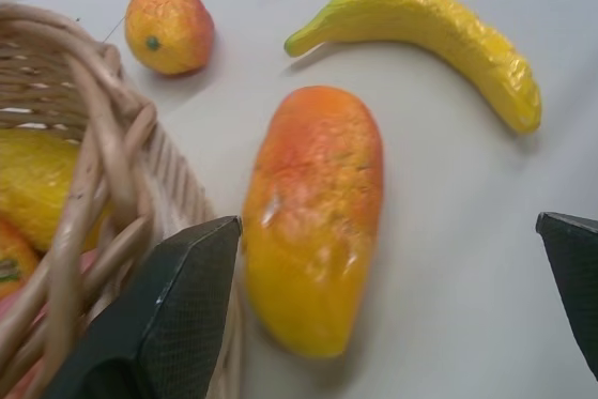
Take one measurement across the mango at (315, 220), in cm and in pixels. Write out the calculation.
Real size ~ 5.1 cm
Edges: (244, 202), (376, 236)
Size in pixels = sqrt((376 - 244)**2 + (236 - 202)**2) = 136 px
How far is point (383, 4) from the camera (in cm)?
24.1
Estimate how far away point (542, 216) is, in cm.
10.2
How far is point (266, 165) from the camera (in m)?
0.166
